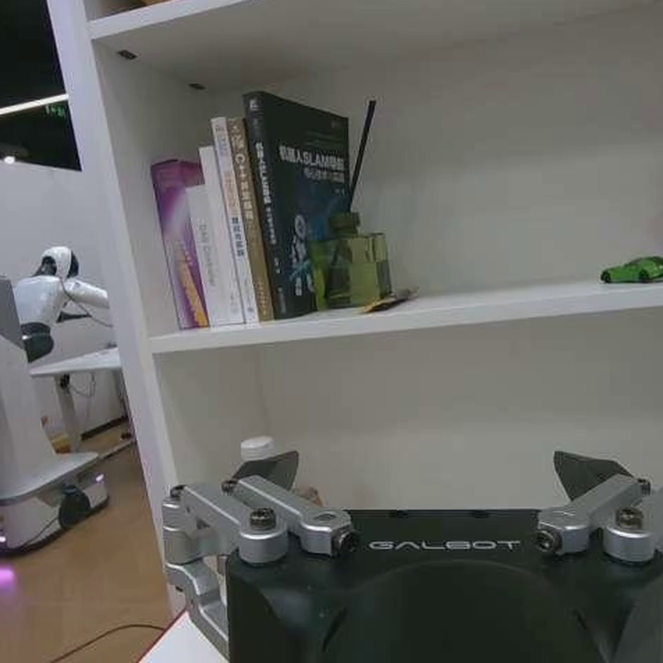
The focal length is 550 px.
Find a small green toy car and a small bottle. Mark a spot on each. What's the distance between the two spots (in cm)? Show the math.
Small green toy car: pixel (645, 269), depth ≈ 53.5 cm
Small bottle: pixel (351, 272), depth ≈ 68.7 cm
Offset in the image plane ≈ 30.2 cm
Depth offset = 68.7 − 53.5 = 15.2 cm
Distance = √(offset in the image plane² + depth offset²) = √(30.2² + 15.2²) = 33.8 cm
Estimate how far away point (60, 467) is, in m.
2.780
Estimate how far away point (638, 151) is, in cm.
70.0
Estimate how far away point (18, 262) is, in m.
3.967
